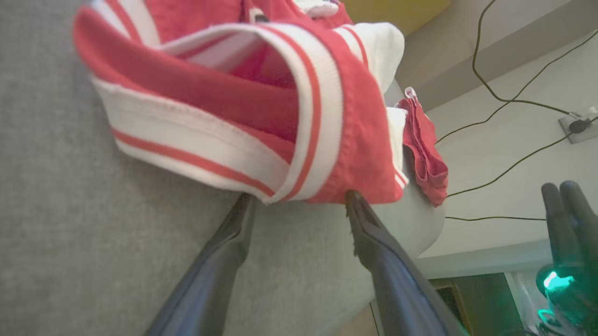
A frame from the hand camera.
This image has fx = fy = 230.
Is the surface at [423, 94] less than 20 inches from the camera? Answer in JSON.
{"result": false}
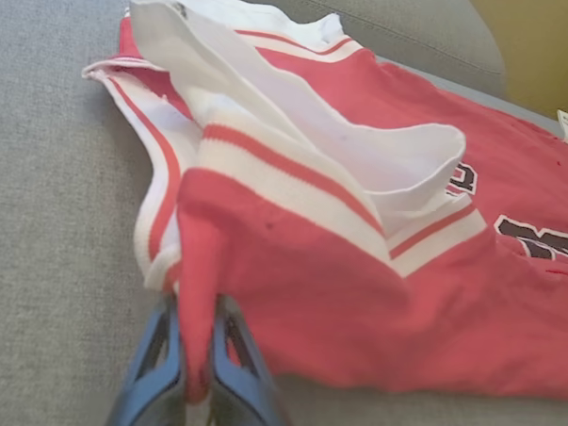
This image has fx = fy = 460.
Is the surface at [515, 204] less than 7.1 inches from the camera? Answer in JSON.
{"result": false}
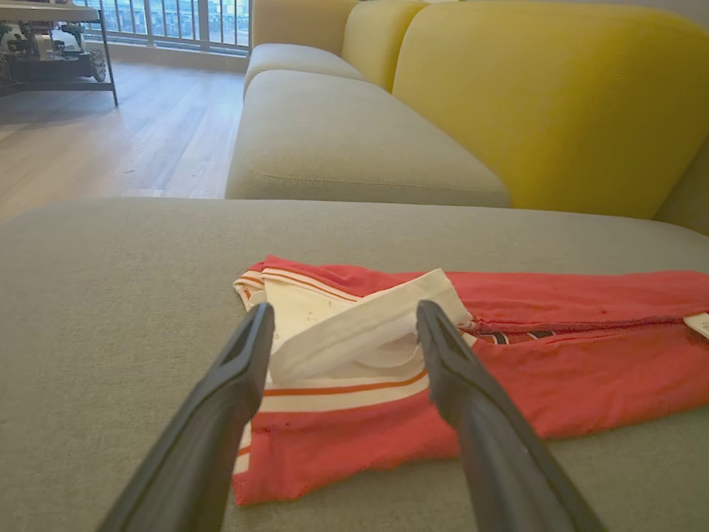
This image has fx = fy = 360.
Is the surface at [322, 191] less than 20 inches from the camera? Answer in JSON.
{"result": false}
